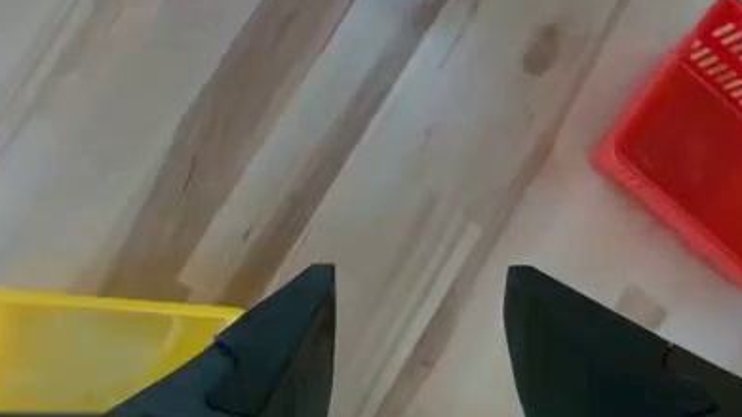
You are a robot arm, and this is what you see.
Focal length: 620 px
To line the gripper up with the yellow basket seen at 29,355, it should move 7.5 inches to the left and 5.3 inches down.
